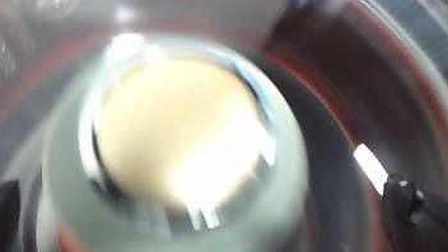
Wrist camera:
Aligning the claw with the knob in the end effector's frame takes 0.6 cm left and 0.7 cm up.
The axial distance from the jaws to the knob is 0.6 cm.
